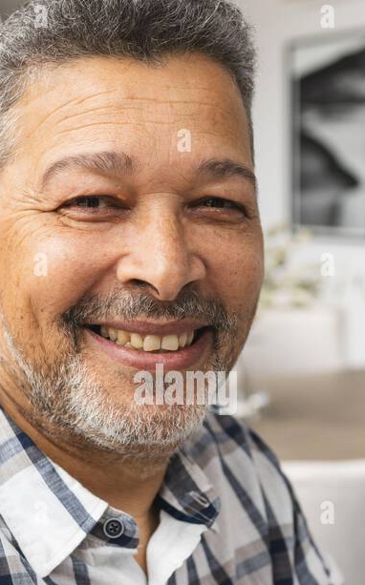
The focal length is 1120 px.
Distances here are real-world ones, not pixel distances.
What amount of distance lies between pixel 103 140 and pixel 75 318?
13cm

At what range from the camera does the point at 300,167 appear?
693 centimetres

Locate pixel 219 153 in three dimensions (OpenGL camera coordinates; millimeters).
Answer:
(28, 104, -871)

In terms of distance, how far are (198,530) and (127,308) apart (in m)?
0.22

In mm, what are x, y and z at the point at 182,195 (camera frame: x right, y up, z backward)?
(0, 72, -856)

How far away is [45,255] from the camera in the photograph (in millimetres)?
855

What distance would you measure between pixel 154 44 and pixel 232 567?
449 mm

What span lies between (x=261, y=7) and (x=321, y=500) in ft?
19.1

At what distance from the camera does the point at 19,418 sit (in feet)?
2.99

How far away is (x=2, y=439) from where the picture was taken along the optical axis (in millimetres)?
851

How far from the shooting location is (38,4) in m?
0.88

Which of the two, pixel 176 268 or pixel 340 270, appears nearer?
pixel 176 268

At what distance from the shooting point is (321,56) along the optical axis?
6.64 m

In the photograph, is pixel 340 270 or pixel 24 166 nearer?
pixel 24 166

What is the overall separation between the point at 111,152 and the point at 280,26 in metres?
6.43

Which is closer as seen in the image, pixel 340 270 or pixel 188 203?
pixel 188 203

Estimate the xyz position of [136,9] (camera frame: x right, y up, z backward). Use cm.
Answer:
(-3, 21, -87)

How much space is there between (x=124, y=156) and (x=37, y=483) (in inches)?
9.9

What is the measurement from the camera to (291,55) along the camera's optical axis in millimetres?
6961

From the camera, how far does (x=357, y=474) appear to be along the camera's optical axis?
5.90 feet

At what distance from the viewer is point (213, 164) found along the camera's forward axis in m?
0.87
